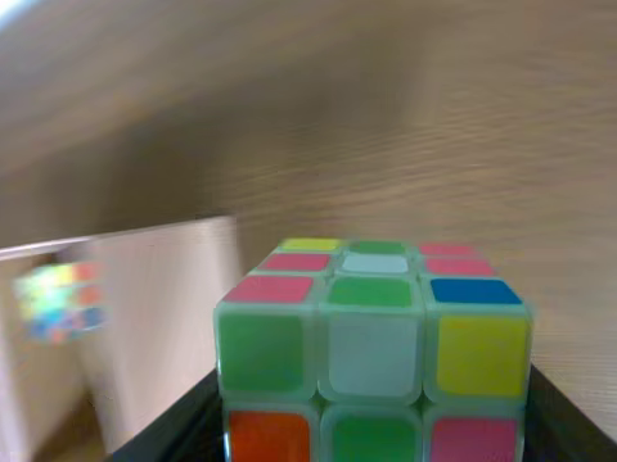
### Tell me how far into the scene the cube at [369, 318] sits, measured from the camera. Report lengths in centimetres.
7.0

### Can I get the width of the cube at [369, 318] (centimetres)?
1.7

